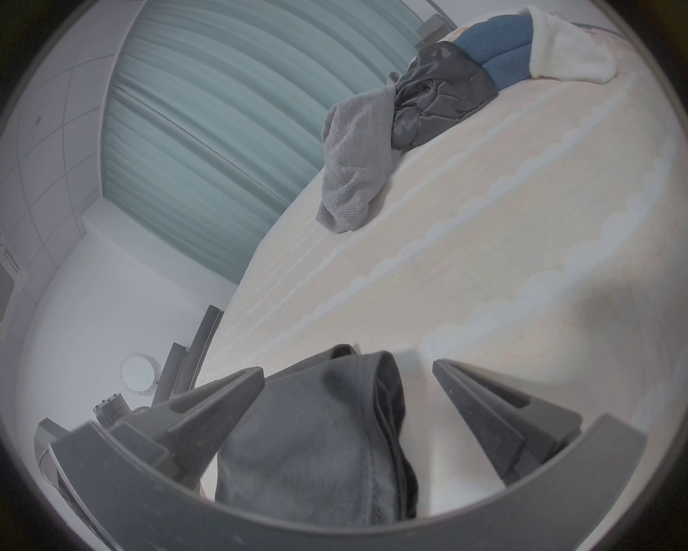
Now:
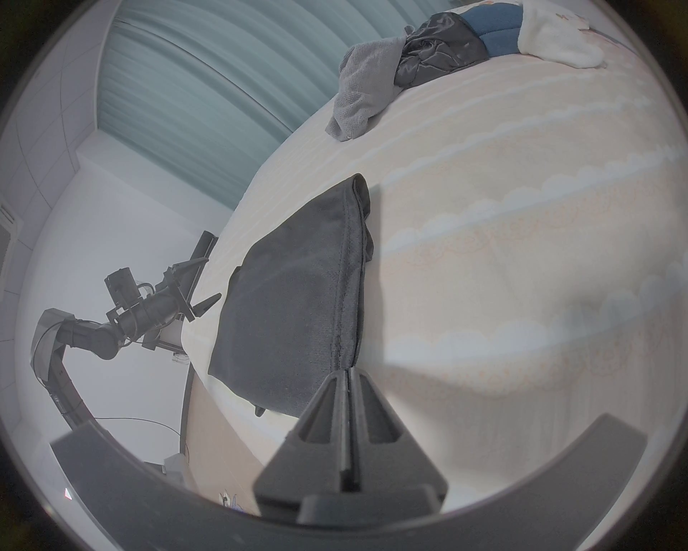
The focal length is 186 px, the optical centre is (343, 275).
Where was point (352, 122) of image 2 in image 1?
[349, 212]
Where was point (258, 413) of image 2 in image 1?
out of view
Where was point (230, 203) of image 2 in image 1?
[235, 279]
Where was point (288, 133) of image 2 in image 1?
[284, 207]
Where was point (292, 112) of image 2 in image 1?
[285, 185]
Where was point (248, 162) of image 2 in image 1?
[248, 237]
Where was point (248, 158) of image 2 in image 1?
[248, 233]
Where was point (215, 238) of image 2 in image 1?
[221, 312]
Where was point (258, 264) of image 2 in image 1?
[249, 430]
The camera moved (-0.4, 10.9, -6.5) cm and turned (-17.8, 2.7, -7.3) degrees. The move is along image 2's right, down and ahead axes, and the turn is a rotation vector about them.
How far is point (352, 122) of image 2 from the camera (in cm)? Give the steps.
In image 1: (349, 212)
Lens distortion: too large to triangulate
Depth ≈ 24.3 cm
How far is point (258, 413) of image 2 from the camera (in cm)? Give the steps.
In image 1: out of view, so can't triangulate
Depth ≈ 14.4 cm
